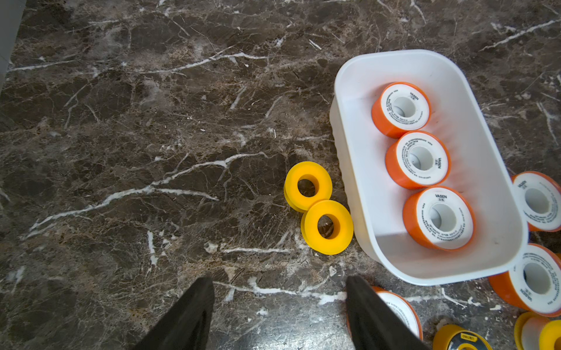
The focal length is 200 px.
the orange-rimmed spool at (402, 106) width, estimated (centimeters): 8
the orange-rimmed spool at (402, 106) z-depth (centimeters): 28
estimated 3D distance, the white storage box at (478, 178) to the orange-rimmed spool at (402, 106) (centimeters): 12
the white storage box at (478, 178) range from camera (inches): 9
